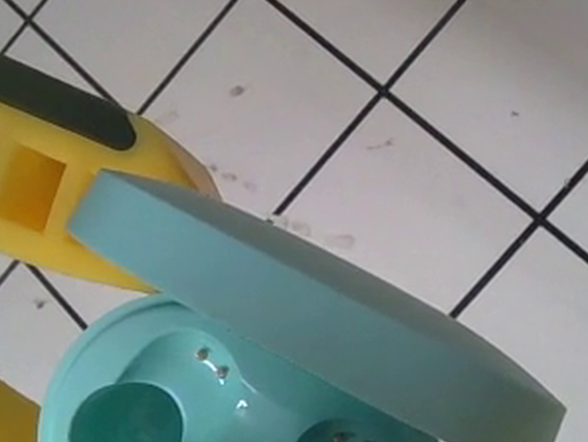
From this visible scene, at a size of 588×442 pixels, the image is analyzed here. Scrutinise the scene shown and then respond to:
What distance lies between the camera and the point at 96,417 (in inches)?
4.29

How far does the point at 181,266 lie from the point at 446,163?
0.320 metres

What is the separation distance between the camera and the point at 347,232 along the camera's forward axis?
39.1 centimetres

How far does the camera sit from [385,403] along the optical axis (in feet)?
0.239

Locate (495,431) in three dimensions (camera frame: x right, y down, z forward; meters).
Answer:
(0.020, 0.020, 0.076)

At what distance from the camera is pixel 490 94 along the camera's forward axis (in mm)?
379

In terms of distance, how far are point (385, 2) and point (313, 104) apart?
2.50 inches

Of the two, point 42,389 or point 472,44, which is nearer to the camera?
point 472,44

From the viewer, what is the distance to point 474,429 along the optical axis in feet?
0.247

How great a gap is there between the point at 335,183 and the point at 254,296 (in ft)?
1.070

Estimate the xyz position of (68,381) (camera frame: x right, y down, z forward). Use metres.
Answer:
(-0.031, 0.022, 0.108)

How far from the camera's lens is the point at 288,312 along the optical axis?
0.072 meters

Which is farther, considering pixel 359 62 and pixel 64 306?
pixel 64 306

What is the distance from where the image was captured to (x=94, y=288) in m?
0.429

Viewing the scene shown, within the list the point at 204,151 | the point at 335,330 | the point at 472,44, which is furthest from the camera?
the point at 204,151

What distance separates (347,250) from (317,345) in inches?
12.55

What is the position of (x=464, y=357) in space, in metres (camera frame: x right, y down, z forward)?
(0.016, 0.013, 0.074)

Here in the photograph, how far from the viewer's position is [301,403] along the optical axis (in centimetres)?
10.5

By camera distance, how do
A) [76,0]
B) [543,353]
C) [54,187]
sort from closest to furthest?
[54,187] < [543,353] < [76,0]

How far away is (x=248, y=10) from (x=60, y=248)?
0.335 m

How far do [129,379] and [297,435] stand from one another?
25mm

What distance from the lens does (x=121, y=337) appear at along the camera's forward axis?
0.109 metres

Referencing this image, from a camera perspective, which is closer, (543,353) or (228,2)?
(543,353)
